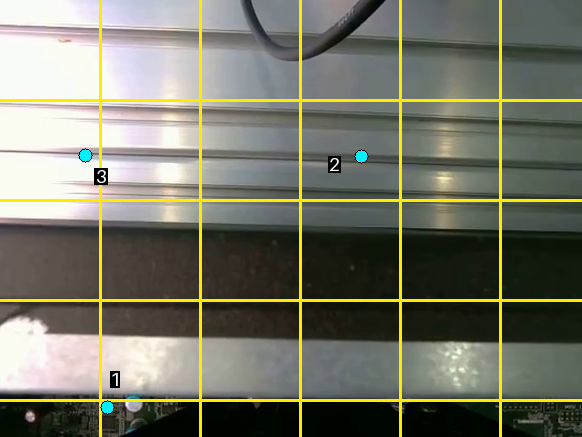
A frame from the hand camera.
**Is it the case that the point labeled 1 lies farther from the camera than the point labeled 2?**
nope

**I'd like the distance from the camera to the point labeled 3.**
9.6 inches

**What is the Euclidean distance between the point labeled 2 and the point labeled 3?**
6.3 inches

